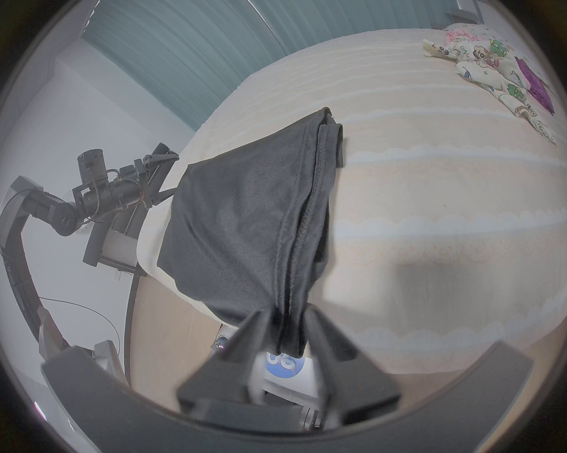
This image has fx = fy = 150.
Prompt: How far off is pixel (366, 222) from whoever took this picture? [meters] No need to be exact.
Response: 0.11 meters

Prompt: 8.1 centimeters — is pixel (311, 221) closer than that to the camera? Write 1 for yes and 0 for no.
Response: 0

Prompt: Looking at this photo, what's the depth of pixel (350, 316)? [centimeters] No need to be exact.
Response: 9 centimeters

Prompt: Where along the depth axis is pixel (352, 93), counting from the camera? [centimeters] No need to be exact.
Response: 18 centimeters

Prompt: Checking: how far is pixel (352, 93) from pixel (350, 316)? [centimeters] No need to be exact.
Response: 29 centimeters

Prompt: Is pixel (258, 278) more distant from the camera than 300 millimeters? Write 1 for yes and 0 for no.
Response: 0

